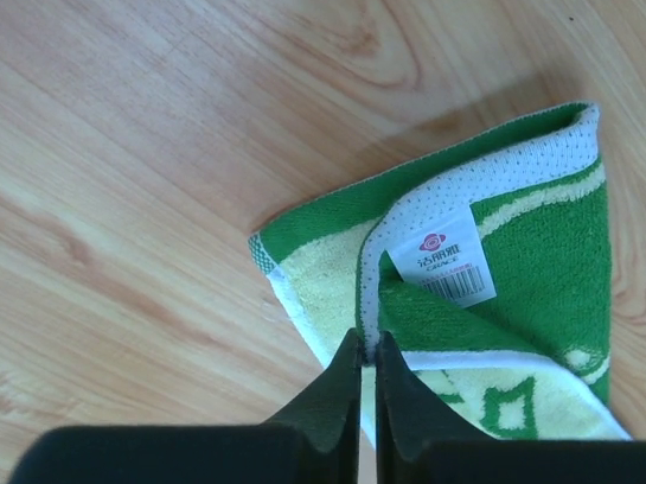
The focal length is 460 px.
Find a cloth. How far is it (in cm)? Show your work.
Pixel: (516, 361)
Edges: (278, 298), (609, 269)
Span in pixels = sqrt((609 - 278)^2 + (298 - 269)^2) = 332 px
Real span: about 12.4 cm
Depth = focal length * real span / span in pixels = 460 * 12.4 / 332 = 17.2 cm
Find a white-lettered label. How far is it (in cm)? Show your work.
Pixel: (442, 260)
Edges: (404, 280), (482, 250)
Span in pixels = sqrt((482 - 404)^2 + (280 - 250)^2) = 84 px
Real span: about 2.9 cm
Depth = focal length * real span / span in pixels = 460 * 2.9 / 84 = 15.9 cm
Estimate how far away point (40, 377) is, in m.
0.186
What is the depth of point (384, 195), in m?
0.152
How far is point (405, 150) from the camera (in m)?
0.147
